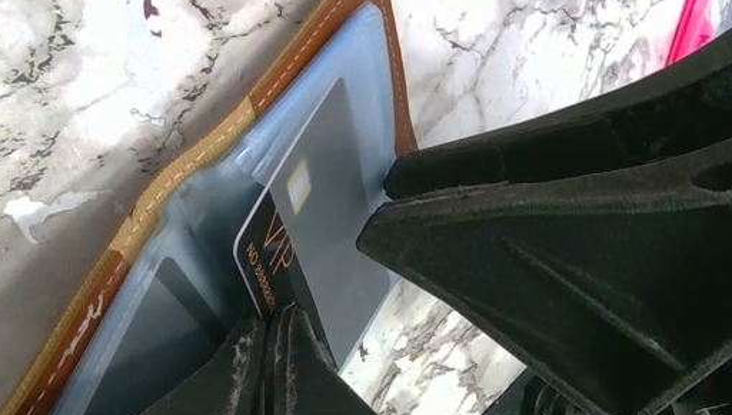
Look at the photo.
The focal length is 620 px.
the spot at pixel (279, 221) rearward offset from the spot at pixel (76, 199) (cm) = 2.0
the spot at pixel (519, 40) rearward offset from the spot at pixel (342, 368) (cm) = 6.4
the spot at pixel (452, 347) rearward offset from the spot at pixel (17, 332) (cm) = 16.7
